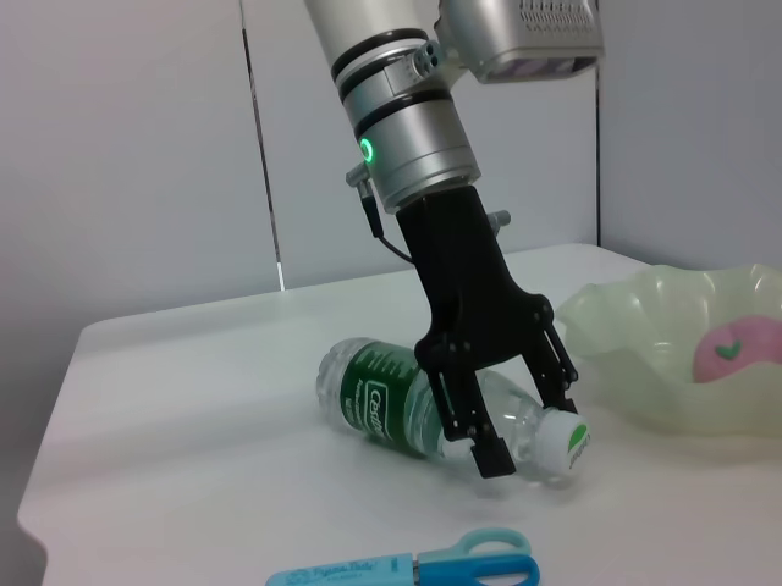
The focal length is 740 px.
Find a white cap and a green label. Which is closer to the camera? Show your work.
White cap: pixel (563, 438), depth ≈ 38.7 cm
Green label: pixel (381, 372), depth ≈ 45.4 cm
Depths: 38.7 < 45.4
Closer to the camera: white cap
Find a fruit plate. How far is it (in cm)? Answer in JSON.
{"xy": [637, 329], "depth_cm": 55.8}
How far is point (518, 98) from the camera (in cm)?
86.9
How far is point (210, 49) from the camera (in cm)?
77.3
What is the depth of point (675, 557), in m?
0.347
